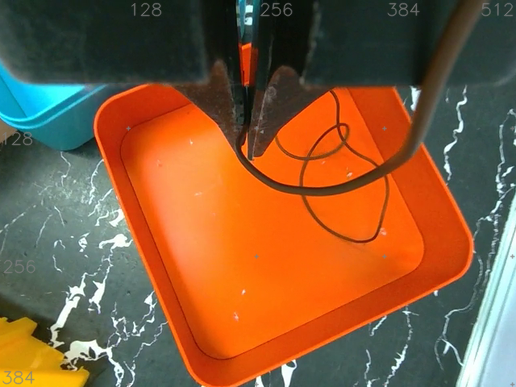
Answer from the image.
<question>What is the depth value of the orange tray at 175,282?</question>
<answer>About 0.246 metres from the camera.</answer>
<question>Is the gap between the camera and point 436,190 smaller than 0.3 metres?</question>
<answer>Yes.</answer>
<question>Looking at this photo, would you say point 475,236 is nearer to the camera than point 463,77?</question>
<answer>No.</answer>
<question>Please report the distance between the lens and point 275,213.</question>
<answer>Maybe 0.258 metres.</answer>
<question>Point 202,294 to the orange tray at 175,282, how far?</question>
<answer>My estimate is 0.021 metres.</answer>
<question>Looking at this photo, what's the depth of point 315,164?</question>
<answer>The camera is 0.266 metres from point 315,164.</answer>
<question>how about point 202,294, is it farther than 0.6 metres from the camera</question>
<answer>No.</answer>
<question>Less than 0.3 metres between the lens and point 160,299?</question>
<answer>Yes.</answer>
